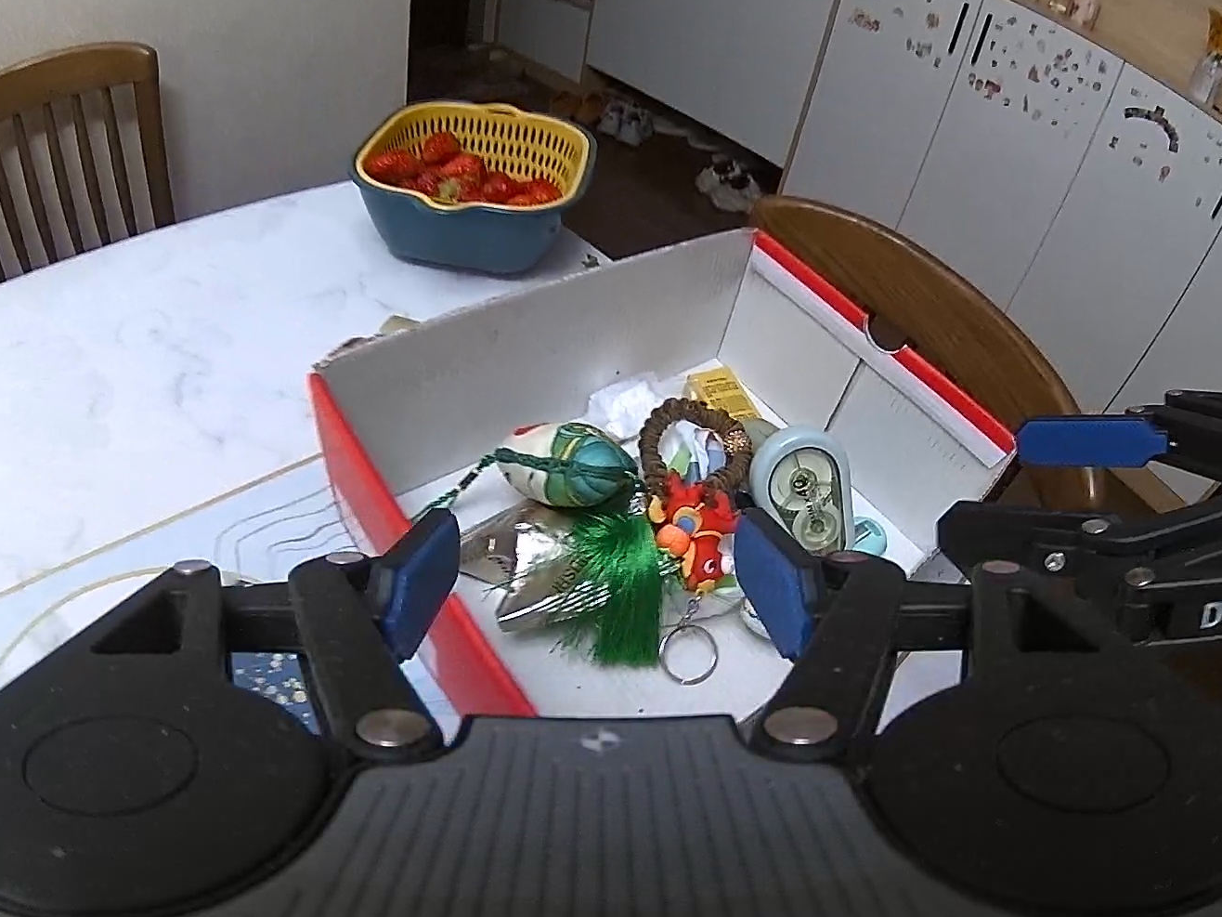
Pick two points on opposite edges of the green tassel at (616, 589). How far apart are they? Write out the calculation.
Physical span ≈ 4.0 cm
Opposite edges: (574, 586), (662, 593)
Span in pixels = √((662 − 574)² + (593 − 586)²) = 88 px
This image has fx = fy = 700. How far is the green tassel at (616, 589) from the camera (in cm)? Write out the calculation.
Distance from the camera = focal length × physical span ÷ span in pixels = 700 × 4.0 ÷ 88 = 31.8 cm
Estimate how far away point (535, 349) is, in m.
0.37
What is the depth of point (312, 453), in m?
0.38
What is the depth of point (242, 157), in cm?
117.2
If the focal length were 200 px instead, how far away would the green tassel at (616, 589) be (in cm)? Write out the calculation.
Distance from the camera = focal length × physical span ÷ span in pixels = 200 × 4.0 ÷ 88 = 9.1 cm
